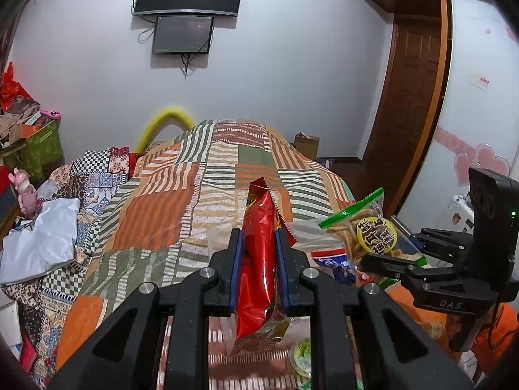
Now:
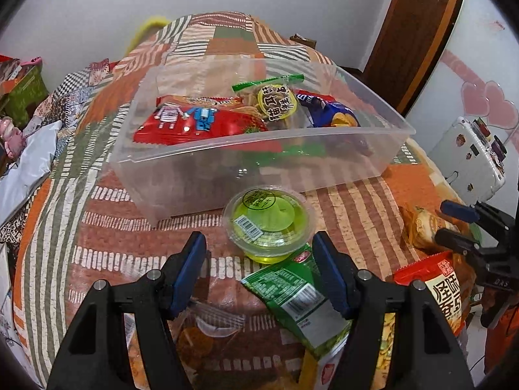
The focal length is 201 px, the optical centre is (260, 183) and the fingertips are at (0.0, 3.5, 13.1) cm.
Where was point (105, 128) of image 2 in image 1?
[157, 266]
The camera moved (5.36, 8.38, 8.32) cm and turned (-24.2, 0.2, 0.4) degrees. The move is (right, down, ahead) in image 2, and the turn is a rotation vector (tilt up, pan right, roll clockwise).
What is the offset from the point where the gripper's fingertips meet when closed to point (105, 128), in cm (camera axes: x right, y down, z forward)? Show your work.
Match in image 1: (157, 266)
Lens distortion: too large to triangulate
Depth: about 20.5 cm
Right of the camera: about -21.0 cm
Down from the camera: about -7.5 cm
Offset = (right, down, depth) - fingertips = (-21.0, -7.5, 20.5) - (0.0, 3.5, 13.1) = (-21.0, -11.0, 7.4) cm
Would the fingertips close on that exact spot? no
